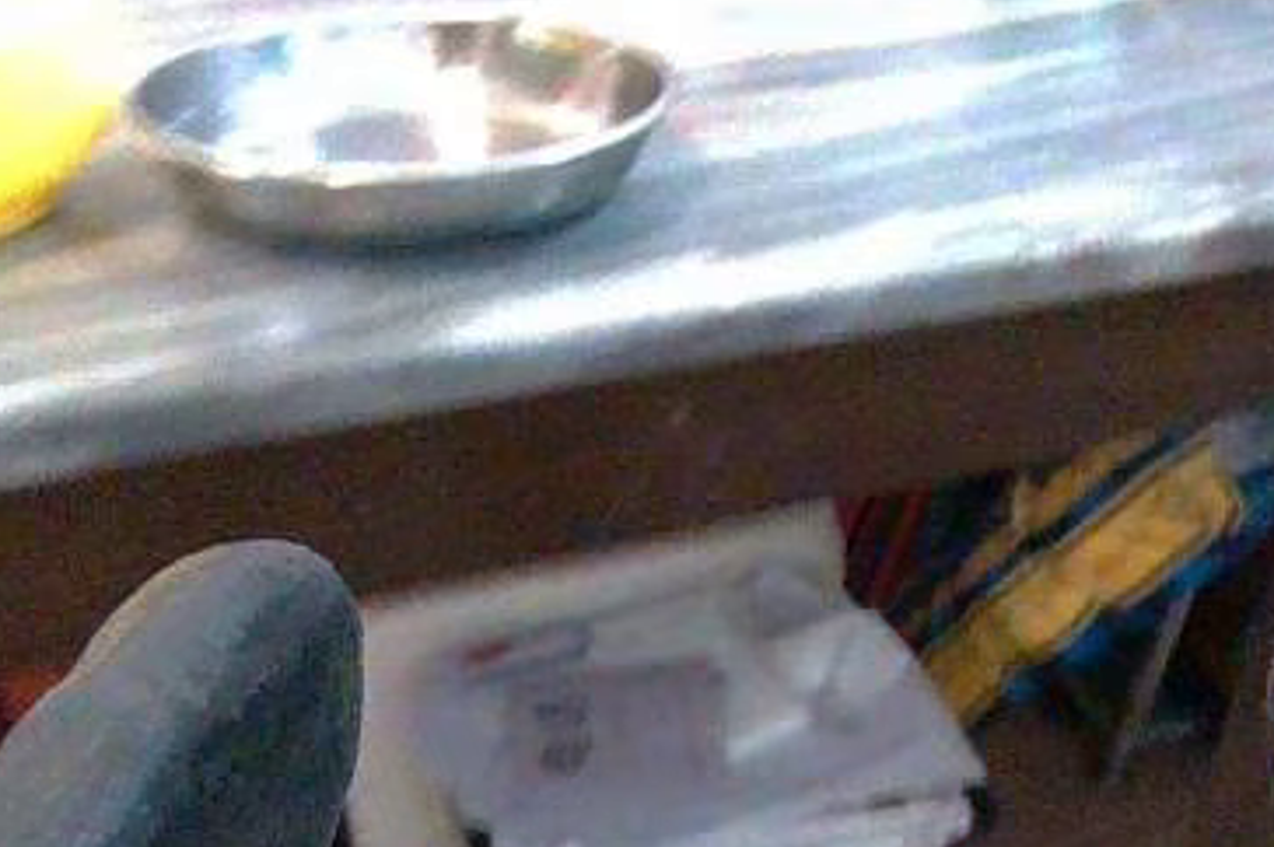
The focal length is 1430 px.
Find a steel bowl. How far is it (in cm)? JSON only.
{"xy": [393, 131], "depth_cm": 44.0}
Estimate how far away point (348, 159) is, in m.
0.426
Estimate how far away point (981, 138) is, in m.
0.472
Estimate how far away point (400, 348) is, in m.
0.343
